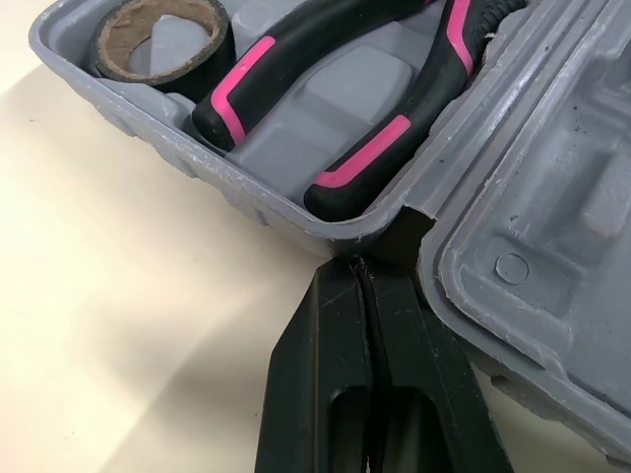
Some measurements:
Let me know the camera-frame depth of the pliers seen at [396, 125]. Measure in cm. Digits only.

9.8

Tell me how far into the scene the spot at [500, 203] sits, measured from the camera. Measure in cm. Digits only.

9.8

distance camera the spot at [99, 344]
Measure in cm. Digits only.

9.8

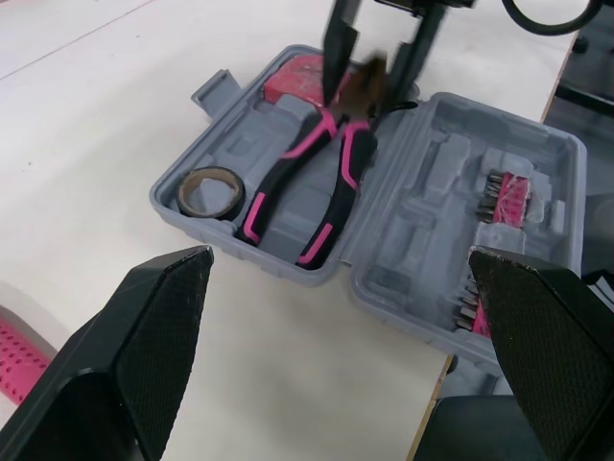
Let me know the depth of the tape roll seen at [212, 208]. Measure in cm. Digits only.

23.3

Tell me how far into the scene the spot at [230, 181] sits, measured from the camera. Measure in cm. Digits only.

24.2

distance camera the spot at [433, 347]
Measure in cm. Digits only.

19.8

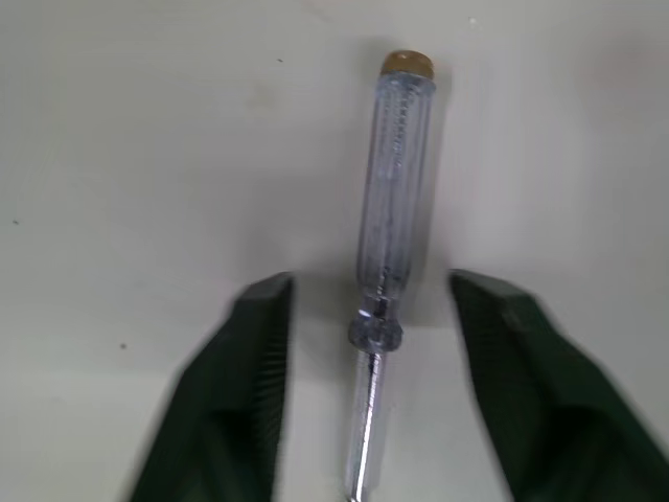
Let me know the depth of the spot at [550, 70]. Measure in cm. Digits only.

9.8

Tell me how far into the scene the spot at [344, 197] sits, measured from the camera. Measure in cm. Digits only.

10.0

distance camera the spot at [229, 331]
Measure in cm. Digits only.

7.4

